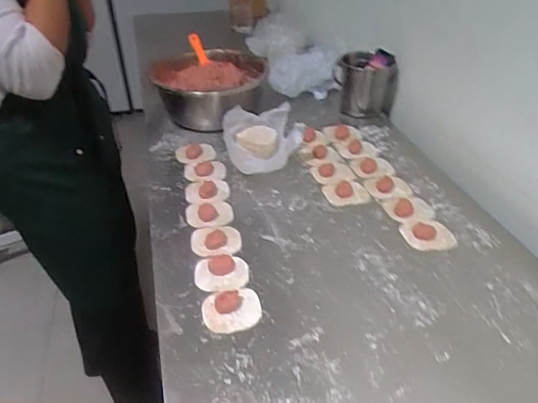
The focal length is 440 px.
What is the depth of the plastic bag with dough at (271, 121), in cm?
94.1
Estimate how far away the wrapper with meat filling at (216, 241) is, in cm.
76.5
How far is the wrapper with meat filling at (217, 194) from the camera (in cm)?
87.7
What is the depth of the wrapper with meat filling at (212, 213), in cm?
82.1
